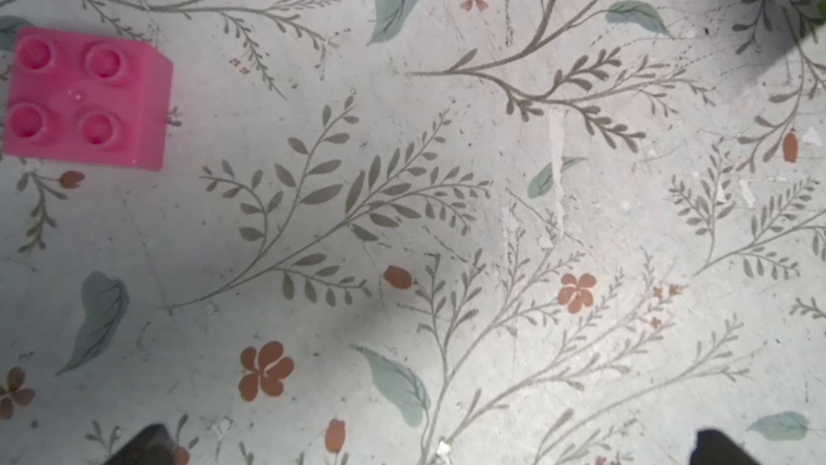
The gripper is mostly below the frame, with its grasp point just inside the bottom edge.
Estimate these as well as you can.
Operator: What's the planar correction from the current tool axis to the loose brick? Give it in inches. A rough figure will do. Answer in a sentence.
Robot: Adjust 4 inches to the left and 2 inches up.
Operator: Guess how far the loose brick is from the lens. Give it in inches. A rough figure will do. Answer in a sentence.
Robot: I'd estimate 5 inches.
